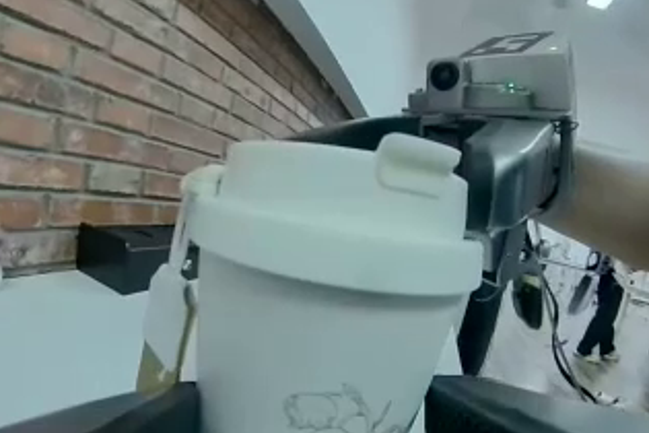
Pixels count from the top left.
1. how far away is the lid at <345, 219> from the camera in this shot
5.4 centimeters
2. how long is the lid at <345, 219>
5.7 centimeters
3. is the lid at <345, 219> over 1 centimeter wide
Yes
